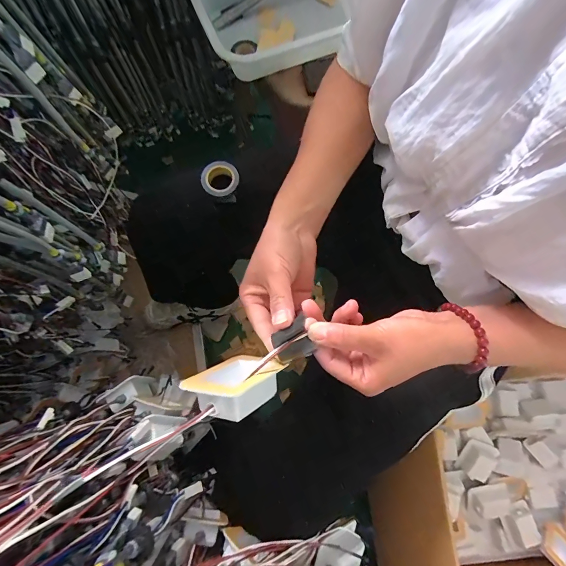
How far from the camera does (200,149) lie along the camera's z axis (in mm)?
1084

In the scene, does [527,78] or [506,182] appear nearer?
[527,78]

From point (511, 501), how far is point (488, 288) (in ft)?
1.91

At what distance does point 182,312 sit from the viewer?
0.82 meters

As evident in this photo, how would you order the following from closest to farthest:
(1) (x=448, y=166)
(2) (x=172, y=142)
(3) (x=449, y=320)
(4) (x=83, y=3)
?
(1) (x=448, y=166) → (3) (x=449, y=320) → (4) (x=83, y=3) → (2) (x=172, y=142)

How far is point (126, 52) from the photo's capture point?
2.375 feet

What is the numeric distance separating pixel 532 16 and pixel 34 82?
568 millimetres

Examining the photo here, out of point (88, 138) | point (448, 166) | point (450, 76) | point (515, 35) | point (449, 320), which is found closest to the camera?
point (515, 35)

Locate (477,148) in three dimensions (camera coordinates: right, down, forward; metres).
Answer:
(0.134, -0.092, 0.227)

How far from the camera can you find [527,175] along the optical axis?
0.668 ft

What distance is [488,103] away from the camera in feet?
0.68

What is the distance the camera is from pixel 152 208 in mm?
763

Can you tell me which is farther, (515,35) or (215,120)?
(215,120)

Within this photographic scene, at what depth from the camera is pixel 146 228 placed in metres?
0.76

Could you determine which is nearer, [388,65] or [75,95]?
[388,65]

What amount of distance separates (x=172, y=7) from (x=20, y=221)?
56.9cm

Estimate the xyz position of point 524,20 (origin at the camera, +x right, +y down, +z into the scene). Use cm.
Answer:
(12.7, -13.8, 17.4)

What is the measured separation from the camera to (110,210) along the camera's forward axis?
696 mm

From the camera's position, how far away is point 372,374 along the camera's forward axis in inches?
10.93

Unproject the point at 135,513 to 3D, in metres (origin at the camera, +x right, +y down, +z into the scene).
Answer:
(-0.155, 0.243, 0.348)

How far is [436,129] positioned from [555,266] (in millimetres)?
124

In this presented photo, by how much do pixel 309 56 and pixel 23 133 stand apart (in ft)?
1.67

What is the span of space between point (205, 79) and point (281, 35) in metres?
0.31
